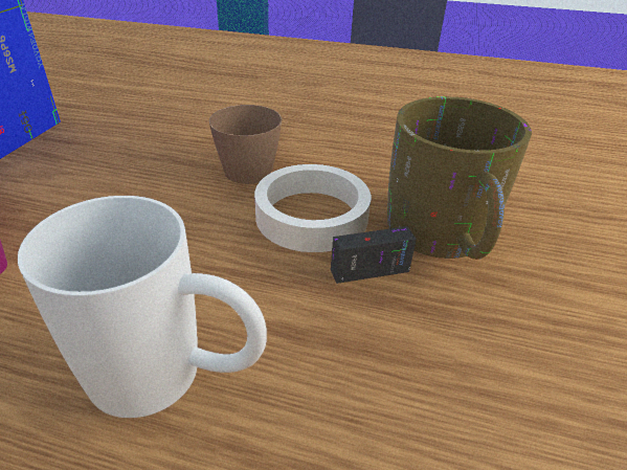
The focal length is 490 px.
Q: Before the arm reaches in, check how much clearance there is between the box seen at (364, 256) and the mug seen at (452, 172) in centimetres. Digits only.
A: 1
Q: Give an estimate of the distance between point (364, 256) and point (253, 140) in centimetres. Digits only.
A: 15
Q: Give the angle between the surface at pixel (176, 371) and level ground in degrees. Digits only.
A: 85
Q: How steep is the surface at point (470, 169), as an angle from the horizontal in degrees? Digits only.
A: 90
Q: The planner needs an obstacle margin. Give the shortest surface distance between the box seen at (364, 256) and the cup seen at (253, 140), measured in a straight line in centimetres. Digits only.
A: 13
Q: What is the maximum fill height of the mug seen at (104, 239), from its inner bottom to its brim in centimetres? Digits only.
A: 10
